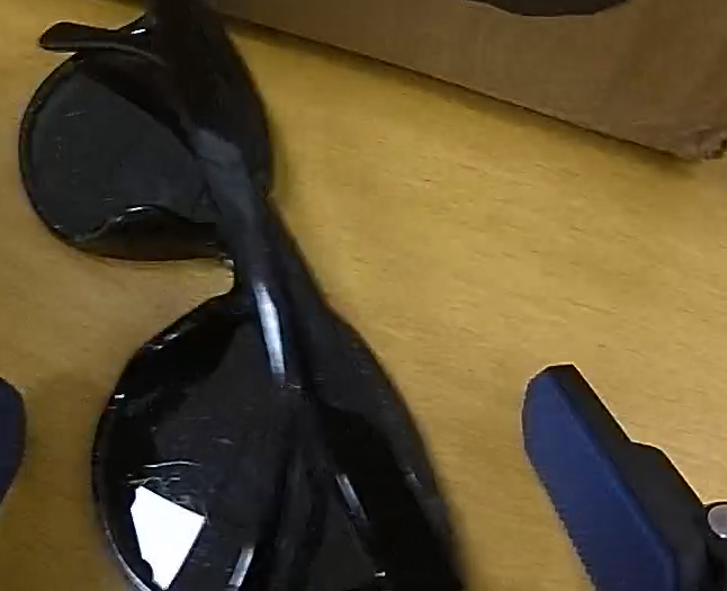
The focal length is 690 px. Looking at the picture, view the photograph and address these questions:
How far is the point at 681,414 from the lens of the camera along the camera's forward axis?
12.8cm

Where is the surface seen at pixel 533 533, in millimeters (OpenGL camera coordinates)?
(31, -42, -115)

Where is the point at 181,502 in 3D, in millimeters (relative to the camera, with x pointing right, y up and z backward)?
(-29, -35, -108)

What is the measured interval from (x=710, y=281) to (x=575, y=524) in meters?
0.07

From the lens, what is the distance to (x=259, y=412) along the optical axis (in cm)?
11.3

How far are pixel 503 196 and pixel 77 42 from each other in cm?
10.1

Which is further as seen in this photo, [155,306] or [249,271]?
[155,306]

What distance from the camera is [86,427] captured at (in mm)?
116

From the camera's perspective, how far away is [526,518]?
11.7 cm

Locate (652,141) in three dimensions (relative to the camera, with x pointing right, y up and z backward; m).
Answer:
(0.067, 0.033, -0.147)

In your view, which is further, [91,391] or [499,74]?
[499,74]

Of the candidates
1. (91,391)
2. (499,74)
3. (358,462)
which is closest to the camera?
(358,462)

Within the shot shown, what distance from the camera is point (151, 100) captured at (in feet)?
0.44

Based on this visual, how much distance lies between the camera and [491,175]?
14.8 centimetres

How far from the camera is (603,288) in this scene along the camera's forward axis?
5.44 inches

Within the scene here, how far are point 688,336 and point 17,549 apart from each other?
0.14 metres

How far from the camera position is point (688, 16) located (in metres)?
0.11

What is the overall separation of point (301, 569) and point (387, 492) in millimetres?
18

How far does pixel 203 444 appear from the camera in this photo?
0.11 m

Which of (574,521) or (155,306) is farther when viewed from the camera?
(155,306)

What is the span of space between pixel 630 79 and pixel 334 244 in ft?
0.23

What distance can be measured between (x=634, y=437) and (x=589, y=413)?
0.108 feet

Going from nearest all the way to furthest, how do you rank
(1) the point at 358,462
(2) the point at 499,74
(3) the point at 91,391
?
1. (1) the point at 358,462
2. (3) the point at 91,391
3. (2) the point at 499,74
